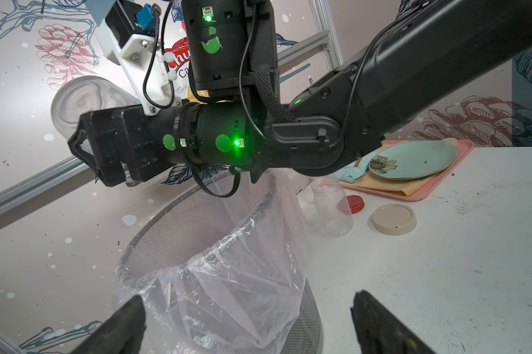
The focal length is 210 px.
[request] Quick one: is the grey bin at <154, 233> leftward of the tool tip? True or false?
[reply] True
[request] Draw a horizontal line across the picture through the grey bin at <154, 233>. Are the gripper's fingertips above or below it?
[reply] Below
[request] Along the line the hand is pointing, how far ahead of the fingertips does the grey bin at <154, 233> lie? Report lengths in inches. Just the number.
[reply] 8.5
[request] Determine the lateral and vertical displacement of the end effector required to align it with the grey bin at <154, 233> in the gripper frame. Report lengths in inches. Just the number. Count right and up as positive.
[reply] -5.9, -5.5
